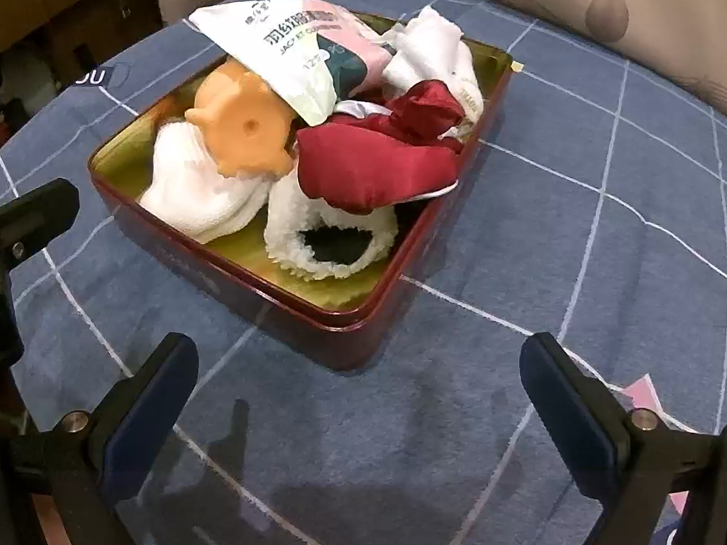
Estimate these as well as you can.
Operator: Horizontally speaking, does the orange soft toy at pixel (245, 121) need to move left or right to be in the middle of the image? Format: JSON
Robot: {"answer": "right"}
Operator: Would you say the orange soft toy is narrower than 20 millimeters? Format: JSON
Robot: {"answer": false}
Operator: Seen from the wrist camera, is moving the orange soft toy toward the red cloth at pixel (373, 162) a move to the right or to the left? Format: JSON
Robot: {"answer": "right"}
